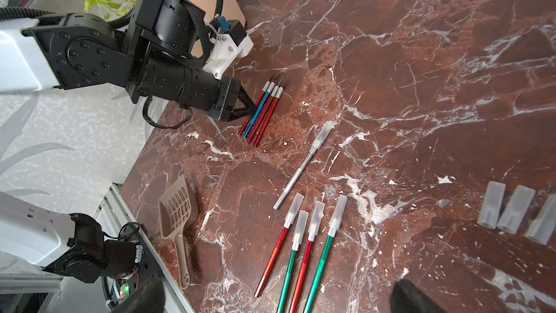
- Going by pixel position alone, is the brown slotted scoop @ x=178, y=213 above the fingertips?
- yep
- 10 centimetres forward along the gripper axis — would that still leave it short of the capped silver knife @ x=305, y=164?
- yep
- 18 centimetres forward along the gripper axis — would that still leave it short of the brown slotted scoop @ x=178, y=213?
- yep
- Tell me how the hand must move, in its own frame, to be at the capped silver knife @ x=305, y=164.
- 4.3 centimetres to the right, then 7.6 centimetres down, then 24.0 centimetres forward
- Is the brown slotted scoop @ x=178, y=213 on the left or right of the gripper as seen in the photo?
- left
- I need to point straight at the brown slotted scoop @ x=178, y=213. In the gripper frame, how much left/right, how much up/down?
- 19.8 centimetres to the left, then 22.0 centimetres down
